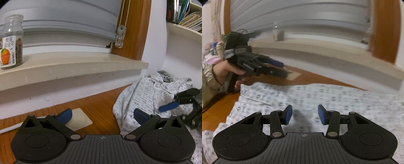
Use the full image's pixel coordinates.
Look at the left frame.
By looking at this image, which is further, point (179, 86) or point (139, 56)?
point (179, 86)

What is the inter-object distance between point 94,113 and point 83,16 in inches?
10.79

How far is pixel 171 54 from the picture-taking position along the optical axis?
696mm

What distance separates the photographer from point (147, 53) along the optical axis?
1.406 ft

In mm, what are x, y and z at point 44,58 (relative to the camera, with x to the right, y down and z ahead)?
(-122, -58, 160)

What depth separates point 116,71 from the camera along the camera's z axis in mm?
315

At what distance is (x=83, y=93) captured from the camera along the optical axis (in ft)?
0.846

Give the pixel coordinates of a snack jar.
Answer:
(11,43)

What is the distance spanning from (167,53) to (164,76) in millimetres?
323

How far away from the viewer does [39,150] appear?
38mm

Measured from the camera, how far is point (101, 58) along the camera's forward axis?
244mm

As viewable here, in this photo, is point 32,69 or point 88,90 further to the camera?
point 88,90

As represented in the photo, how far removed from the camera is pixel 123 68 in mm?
264

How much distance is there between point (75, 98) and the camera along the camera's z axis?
244 mm

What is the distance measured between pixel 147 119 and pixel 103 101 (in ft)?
0.581

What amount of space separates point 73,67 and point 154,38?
0.508m

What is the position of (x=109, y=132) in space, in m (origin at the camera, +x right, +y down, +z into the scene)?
(0.013, 0.091, 0.171)

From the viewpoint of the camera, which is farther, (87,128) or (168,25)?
(168,25)
